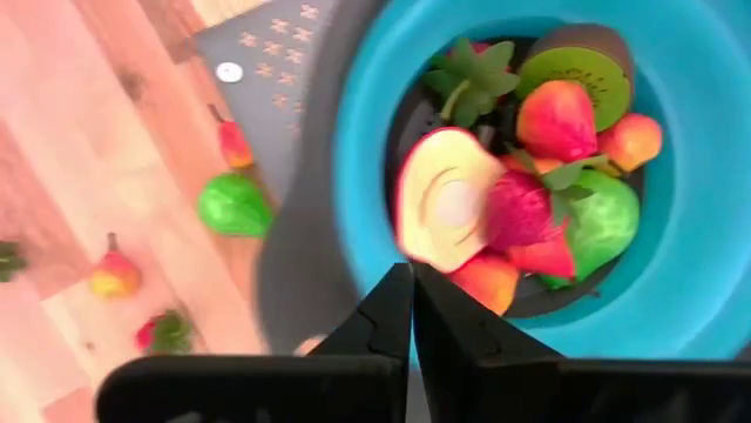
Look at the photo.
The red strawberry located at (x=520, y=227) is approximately 0.025 metres in width.
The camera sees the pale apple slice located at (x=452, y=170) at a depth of 0.160 metres.
